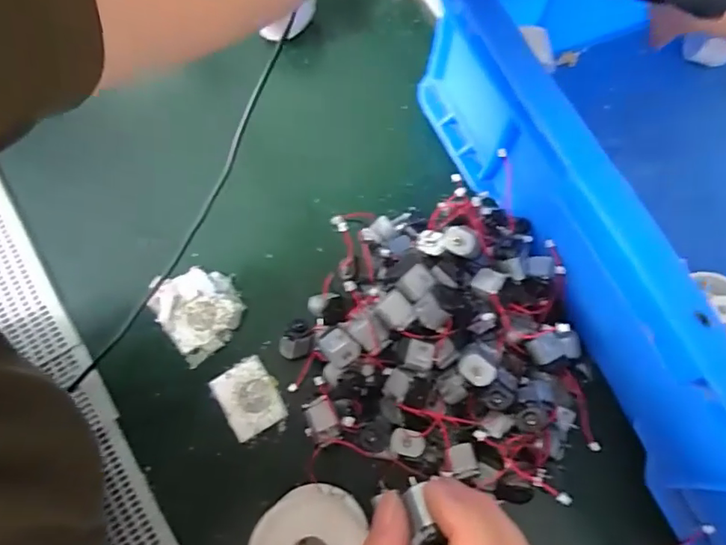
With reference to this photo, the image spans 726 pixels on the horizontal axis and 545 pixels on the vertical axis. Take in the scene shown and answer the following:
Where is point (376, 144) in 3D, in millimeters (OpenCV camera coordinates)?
(10, -100, 422)

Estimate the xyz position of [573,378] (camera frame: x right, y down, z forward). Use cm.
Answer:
(13.2, 6.6, 33.9)

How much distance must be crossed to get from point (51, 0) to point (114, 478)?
0.934 feet

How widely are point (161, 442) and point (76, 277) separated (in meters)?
0.133

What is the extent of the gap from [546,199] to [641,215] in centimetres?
7.0

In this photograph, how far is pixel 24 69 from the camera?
19.3 centimetres

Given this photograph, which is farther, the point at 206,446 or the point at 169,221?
the point at 169,221

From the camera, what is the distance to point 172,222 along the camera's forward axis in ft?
1.284

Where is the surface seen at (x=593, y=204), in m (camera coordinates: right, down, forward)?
(0.109, -0.032, 0.258)

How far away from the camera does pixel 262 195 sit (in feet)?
1.303

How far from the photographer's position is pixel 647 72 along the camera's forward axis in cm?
44.0

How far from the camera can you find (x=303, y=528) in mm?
282

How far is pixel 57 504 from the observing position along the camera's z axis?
247 millimetres

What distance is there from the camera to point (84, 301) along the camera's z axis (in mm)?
380

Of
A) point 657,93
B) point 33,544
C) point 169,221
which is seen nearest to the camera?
point 33,544

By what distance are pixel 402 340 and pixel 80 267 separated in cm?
23.9

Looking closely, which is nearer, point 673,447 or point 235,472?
point 673,447

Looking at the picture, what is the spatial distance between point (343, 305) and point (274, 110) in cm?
16.8

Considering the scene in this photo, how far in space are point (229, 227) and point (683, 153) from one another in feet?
1.166

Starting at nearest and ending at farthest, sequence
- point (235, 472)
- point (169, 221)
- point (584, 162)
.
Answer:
1. point (584, 162)
2. point (235, 472)
3. point (169, 221)

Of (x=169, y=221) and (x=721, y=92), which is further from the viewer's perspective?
(x=721, y=92)

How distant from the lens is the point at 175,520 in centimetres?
34.2

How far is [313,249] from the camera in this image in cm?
39.6
